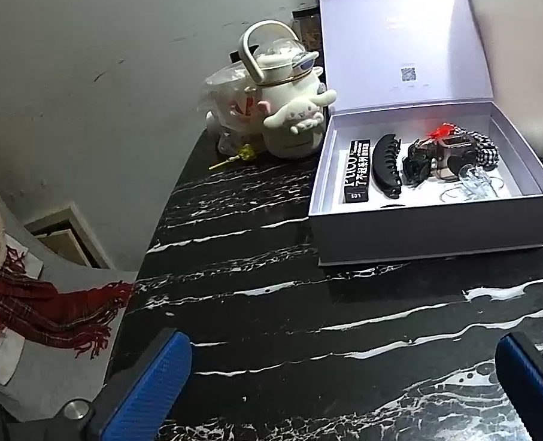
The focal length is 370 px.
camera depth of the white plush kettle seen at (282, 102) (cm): 45.2
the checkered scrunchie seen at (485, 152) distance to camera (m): 0.361
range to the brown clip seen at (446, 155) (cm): 36.1
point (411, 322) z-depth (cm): 26.0
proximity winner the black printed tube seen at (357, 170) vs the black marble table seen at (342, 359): black marble table
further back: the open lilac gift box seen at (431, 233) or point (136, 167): point (136, 167)
